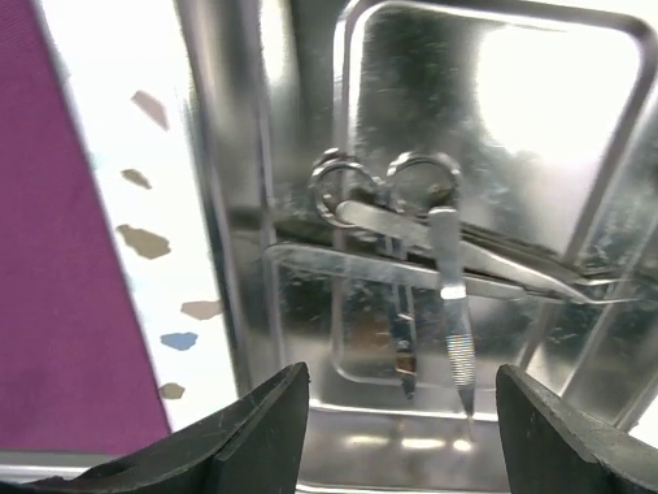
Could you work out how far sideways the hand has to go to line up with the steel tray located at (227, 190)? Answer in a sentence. The lateral move that lines the hand up with the steel tray located at (227, 190) is 47 mm to the left.
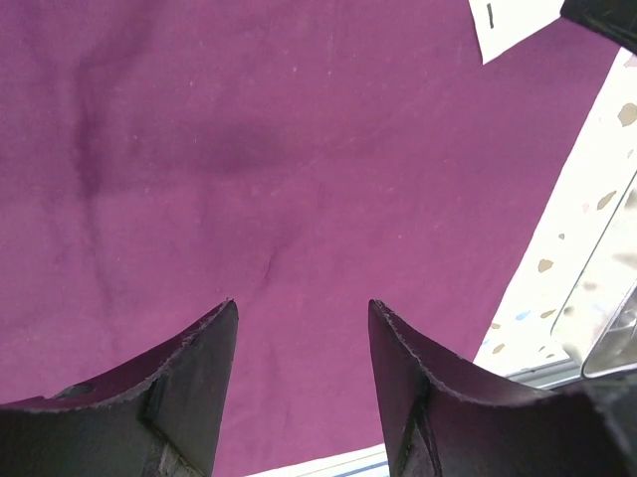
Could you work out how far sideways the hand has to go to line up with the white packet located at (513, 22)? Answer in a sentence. The lateral move that lines the hand up with the white packet located at (513, 22) is 109 mm to the right.
